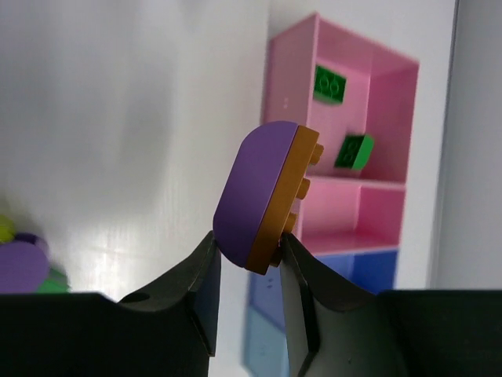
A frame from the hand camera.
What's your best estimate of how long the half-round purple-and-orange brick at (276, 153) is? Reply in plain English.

About 6.2 centimeters.

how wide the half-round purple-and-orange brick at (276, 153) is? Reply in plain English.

Close to 2.8 centimeters.

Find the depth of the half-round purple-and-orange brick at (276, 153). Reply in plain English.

The depth is 12.4 centimeters.

